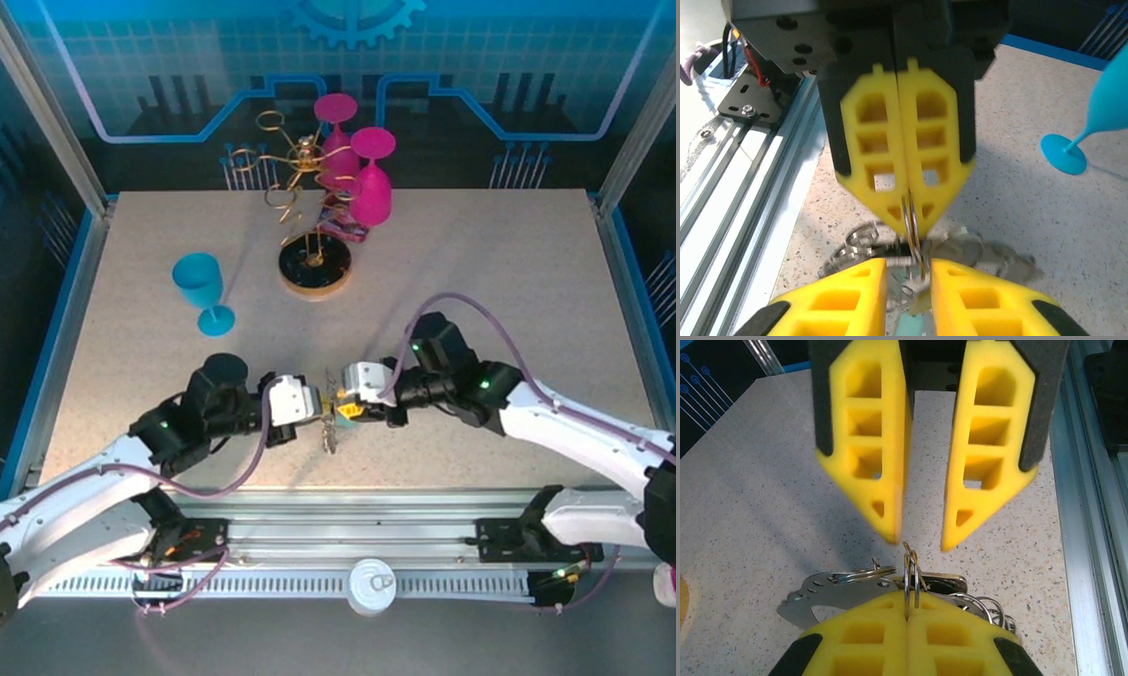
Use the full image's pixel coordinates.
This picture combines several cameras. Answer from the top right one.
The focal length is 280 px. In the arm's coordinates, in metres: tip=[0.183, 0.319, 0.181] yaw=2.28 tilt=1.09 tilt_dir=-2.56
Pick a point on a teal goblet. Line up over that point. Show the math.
Teal goblet: at (1076, 143)
Where the gripper would land: (860, 327)
Error right in the picture ≈ 0.278 m
Error up in the picture ≈ 0.228 m
Picture right, in the arm's axes = (cos(yaw), sin(yaw)) = (cos(2.28), sin(2.28)) = (-0.651, 0.759)
Picture up, in the arm's axes = (-sin(yaw), cos(yaw)) = (-0.759, -0.651)
Move = error right * picture right + error up * picture up = 0.278 * (-0.651, 0.759) + 0.228 * (-0.759, -0.651) = (-0.354, 0.063) m
Goal = tip + move = (0.183, 0.319) + (-0.354, 0.063) = (-0.171, 0.382) m
Length of the move = sqrt((-0.354)^2 + 0.063^2) = 0.360 m
Lined up already (within 0.02 m)? 0.360 >= 0.02, so no
